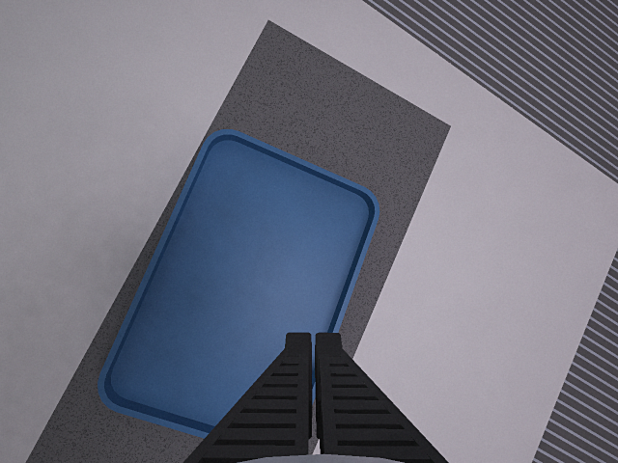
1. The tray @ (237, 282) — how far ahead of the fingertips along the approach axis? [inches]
Approximately 10 inches
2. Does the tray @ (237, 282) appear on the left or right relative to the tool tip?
Left
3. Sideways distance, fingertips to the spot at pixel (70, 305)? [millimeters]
Left by 237 millimeters
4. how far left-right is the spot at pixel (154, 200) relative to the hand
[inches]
Left by 6 inches
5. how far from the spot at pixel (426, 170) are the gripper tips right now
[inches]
Approximately 15 inches
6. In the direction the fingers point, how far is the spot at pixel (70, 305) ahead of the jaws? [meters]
Approximately 0.22 meters
